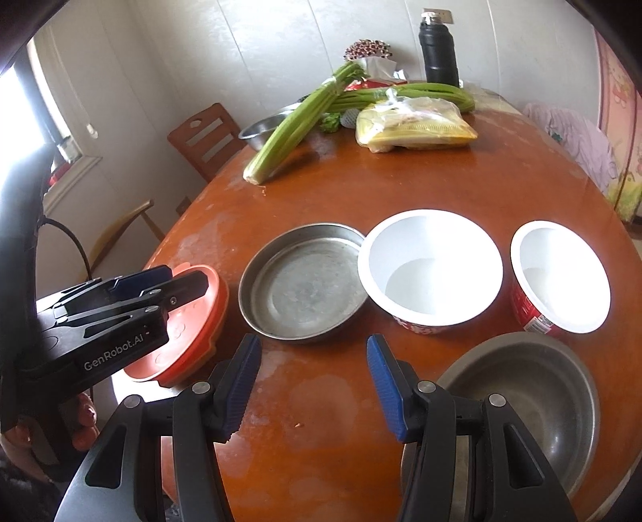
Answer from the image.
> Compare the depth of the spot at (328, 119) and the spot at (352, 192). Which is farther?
the spot at (328, 119)
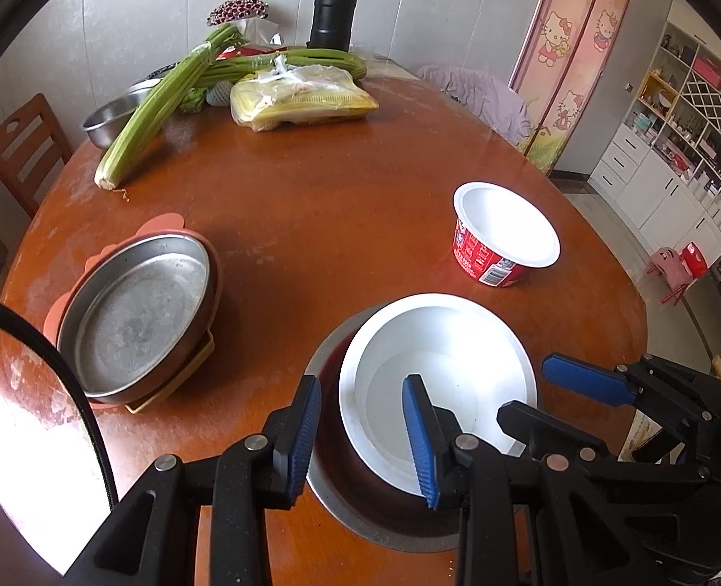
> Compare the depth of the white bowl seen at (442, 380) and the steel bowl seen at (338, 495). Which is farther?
the white bowl
